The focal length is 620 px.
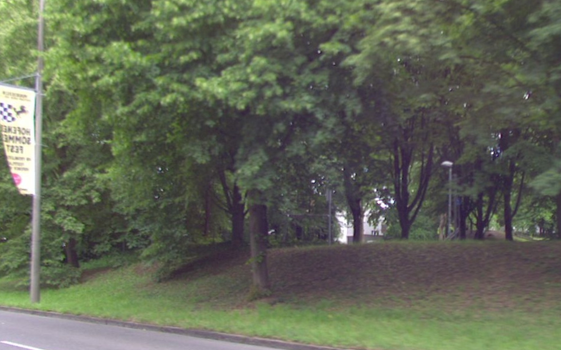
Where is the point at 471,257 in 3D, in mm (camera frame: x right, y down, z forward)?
(5146, 2137, 16228)

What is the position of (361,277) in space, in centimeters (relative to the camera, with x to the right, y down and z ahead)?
(229, 283, 1737)

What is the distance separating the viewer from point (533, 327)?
35.4 ft

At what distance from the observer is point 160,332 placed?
1472 centimetres

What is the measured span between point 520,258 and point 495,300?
2441 mm

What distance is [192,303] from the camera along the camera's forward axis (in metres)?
19.5

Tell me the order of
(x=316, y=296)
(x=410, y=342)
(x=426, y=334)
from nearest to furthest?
(x=410, y=342), (x=426, y=334), (x=316, y=296)

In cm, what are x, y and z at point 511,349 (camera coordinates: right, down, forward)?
(351, 257, 889)

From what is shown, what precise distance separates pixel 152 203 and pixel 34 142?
4.95 meters

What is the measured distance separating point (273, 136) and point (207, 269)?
455 inches

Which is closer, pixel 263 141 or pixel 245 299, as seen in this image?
pixel 263 141

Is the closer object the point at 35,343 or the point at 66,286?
the point at 35,343

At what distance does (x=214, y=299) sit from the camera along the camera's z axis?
63.8 ft

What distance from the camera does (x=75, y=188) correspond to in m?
28.4

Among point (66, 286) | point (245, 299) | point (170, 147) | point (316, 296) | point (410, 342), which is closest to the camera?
point (410, 342)

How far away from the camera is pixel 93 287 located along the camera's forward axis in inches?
1095

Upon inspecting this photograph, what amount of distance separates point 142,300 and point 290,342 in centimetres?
1205

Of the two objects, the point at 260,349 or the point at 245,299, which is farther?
the point at 245,299

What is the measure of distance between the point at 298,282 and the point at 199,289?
4.43 m

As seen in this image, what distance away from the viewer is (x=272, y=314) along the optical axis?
1490cm

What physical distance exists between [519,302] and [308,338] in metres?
4.58

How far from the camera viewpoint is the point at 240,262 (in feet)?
77.9

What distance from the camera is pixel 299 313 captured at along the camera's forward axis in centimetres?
1527
